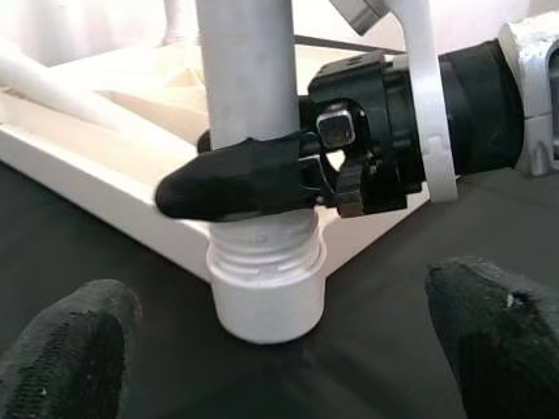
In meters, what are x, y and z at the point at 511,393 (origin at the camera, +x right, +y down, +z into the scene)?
(0.031, 0.025, 0.073)

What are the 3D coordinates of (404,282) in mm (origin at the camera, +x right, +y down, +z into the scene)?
(69, 41, 297)

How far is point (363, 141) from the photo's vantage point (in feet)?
0.638

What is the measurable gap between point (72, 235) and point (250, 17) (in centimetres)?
22.2

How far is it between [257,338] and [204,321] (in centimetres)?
3.7

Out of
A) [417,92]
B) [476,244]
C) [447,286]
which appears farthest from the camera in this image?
[476,244]

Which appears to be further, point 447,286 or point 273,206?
point 273,206

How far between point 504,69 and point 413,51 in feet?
0.107

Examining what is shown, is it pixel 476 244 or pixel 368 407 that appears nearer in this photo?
pixel 368 407

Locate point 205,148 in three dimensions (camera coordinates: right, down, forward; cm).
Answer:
(-3.3, -2.7, 23.4)

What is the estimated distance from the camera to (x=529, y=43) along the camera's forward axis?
0.567 ft

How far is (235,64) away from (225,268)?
92 mm

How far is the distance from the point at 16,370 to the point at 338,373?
0.191 metres

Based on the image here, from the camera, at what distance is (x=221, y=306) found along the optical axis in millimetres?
255

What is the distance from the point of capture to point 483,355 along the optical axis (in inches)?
3.14

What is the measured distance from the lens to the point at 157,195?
0.224 m

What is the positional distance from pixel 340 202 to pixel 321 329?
3.74 inches

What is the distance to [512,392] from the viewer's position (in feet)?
0.237

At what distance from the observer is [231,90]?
0.200 meters

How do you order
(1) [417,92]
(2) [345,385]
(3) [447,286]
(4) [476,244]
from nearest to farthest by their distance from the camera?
(3) [447,286]
(1) [417,92]
(2) [345,385]
(4) [476,244]

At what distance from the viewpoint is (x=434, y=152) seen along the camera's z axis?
17.9 centimetres

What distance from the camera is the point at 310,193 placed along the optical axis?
194 mm

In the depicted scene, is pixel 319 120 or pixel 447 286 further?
pixel 319 120
